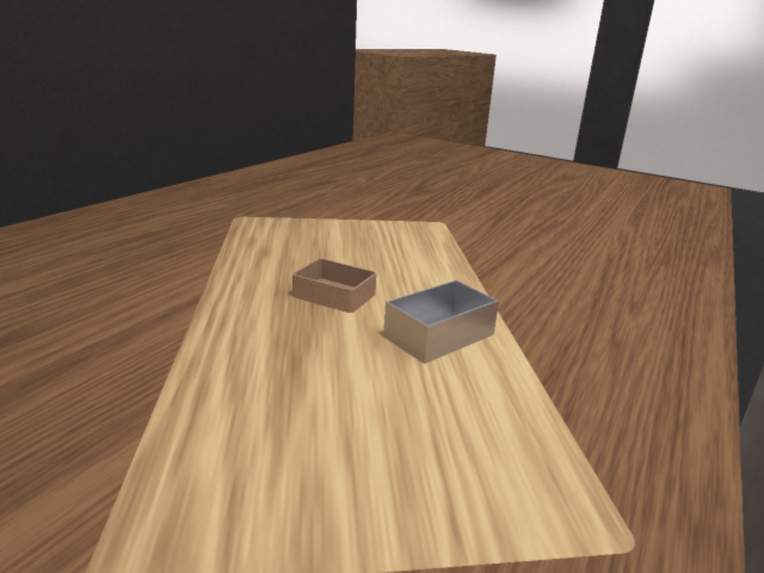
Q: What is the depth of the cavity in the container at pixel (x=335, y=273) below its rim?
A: ~0.02 meters.
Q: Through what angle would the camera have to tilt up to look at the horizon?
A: ~25 degrees.
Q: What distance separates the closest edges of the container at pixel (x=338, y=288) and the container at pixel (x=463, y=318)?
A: ~0.05 meters.
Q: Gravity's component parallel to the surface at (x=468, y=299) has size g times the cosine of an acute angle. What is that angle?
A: ~0 degrees.
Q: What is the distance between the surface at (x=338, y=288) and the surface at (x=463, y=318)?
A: ~0.12 meters.
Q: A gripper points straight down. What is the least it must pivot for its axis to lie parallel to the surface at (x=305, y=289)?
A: ~0 degrees.
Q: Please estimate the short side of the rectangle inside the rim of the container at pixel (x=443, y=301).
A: ~0.05 meters.
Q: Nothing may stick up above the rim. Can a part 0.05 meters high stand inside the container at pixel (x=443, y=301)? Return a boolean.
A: False
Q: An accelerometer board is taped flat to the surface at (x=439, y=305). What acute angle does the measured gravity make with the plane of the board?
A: ~0 degrees.
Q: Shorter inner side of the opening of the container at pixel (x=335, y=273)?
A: ~0.05 meters.
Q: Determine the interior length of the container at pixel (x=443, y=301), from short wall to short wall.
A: ~0.08 meters.
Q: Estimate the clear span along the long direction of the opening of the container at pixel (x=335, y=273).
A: ~0.06 meters.
